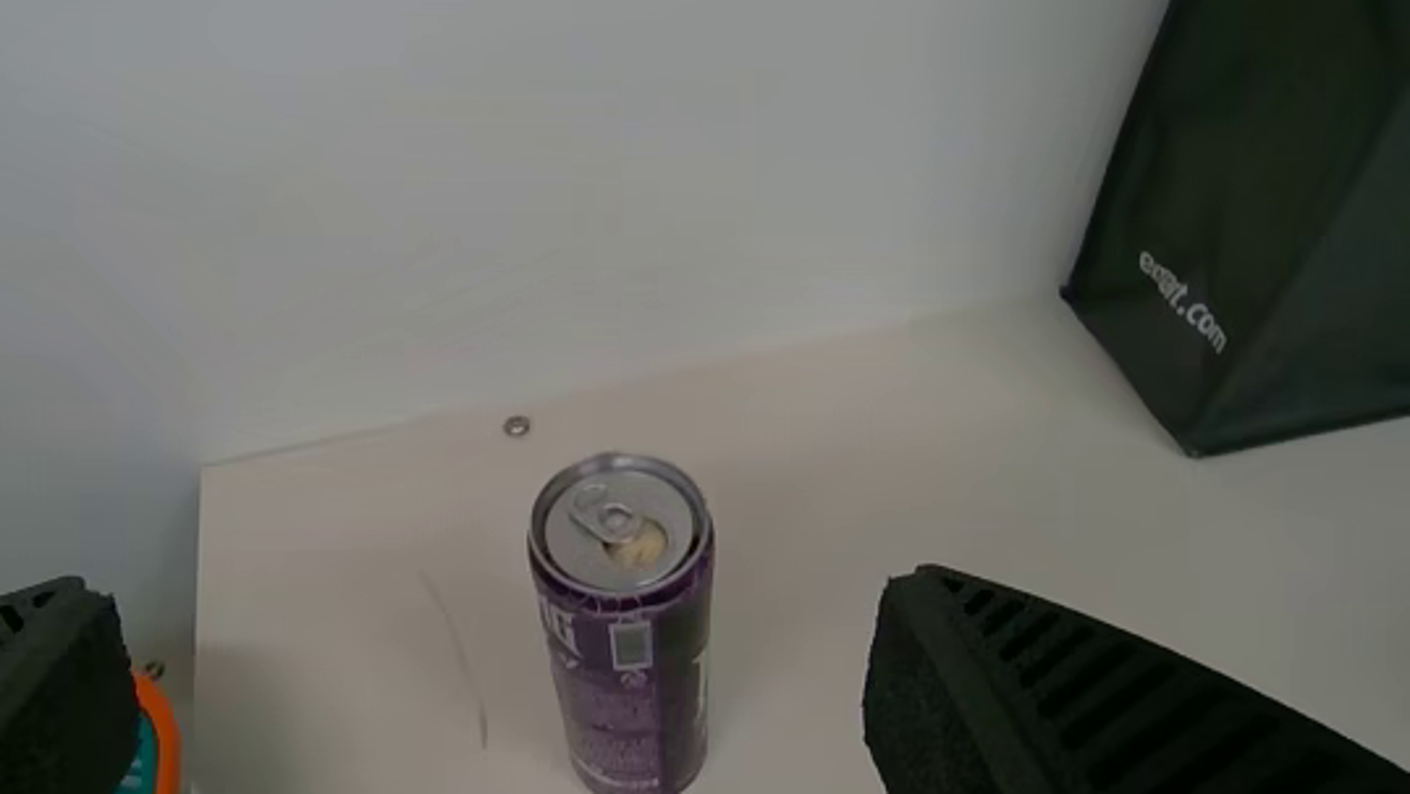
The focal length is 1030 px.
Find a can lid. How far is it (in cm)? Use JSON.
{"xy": [619, 528], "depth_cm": 30.9}
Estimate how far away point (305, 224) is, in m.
0.45
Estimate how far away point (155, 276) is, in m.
0.45
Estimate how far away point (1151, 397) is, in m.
0.51
